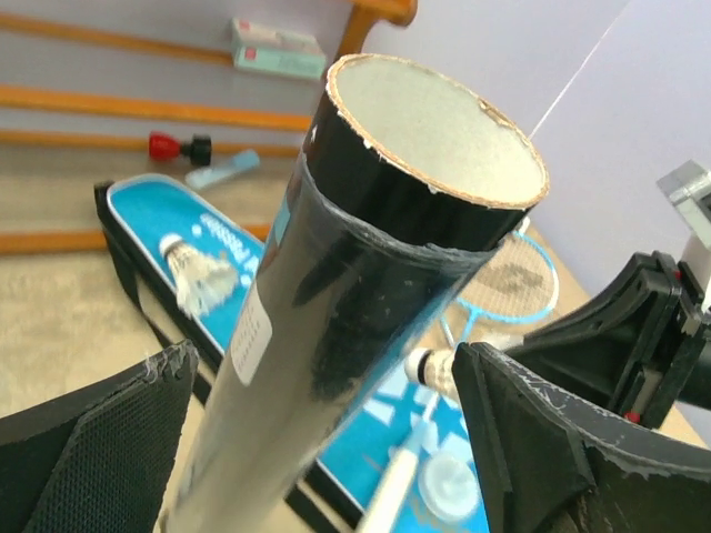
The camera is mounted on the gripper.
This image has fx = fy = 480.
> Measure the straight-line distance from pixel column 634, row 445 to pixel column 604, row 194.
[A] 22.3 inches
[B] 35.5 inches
[B] 35.5 inches
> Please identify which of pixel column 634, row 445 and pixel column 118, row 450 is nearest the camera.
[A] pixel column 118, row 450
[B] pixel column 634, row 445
[B] pixel column 634, row 445
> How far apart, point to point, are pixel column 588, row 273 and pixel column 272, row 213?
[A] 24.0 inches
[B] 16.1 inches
[A] 24.0 inches
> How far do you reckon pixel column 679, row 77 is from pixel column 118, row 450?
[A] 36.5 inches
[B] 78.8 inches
[A] 36.5 inches
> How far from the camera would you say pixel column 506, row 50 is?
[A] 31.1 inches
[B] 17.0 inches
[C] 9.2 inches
[A] 31.1 inches
